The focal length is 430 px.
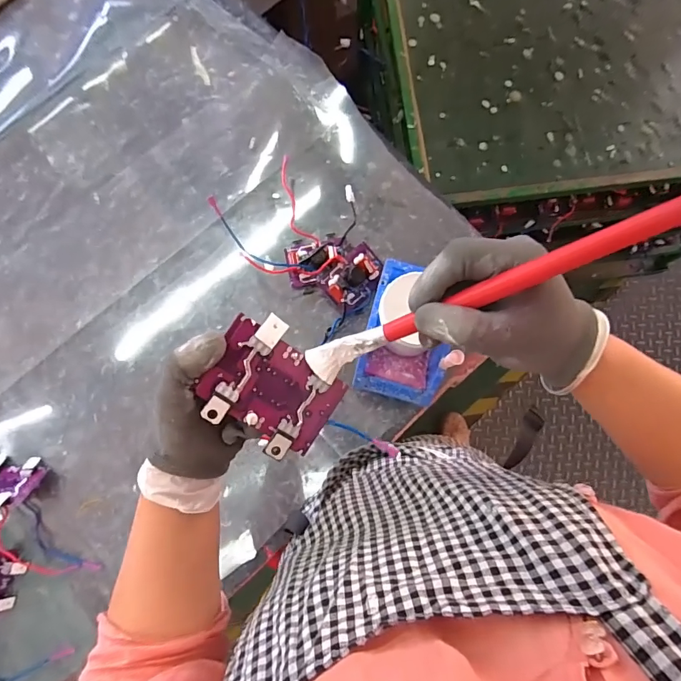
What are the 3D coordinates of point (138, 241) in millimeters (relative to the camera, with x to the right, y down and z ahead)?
(-316, -152, 705)

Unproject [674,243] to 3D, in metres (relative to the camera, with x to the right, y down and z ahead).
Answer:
(0.914, -0.261, 1.157)

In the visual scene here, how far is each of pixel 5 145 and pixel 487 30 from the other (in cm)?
90.1

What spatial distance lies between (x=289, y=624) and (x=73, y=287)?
0.634 metres

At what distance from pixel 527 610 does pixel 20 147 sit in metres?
0.932

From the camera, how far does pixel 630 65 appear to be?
2.898 feet

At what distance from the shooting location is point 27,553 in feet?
1.997

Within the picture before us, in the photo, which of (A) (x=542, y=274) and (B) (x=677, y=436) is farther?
(B) (x=677, y=436)

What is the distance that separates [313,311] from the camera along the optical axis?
0.671 m

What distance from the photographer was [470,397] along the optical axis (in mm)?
1375

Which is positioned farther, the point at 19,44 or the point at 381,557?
the point at 19,44

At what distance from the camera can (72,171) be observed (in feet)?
2.408

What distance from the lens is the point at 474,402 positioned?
54.43 inches

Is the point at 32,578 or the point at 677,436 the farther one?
the point at 32,578

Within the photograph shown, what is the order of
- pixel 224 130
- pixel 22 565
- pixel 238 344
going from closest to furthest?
pixel 238 344, pixel 22 565, pixel 224 130

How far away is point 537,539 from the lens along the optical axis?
225 mm

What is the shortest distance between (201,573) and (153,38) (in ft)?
2.800

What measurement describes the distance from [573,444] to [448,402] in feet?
2.416

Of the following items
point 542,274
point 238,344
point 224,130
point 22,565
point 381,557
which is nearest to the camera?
point 542,274

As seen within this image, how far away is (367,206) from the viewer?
2.319ft

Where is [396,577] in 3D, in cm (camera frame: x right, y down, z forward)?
(3.3, 14.0, 24.1)

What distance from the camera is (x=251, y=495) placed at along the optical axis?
60.5cm

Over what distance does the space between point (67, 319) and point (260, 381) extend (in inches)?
19.98
